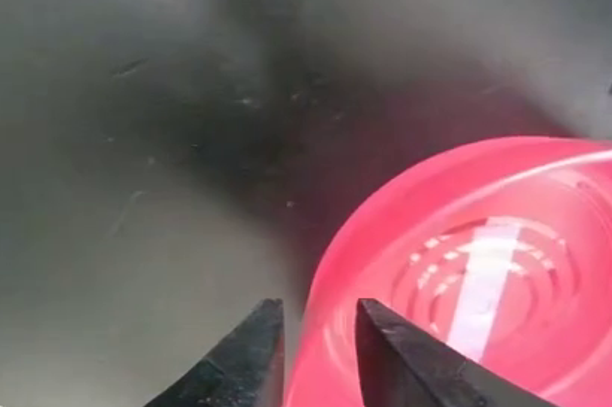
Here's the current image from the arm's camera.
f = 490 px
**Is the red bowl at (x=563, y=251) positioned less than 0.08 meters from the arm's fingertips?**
Yes.

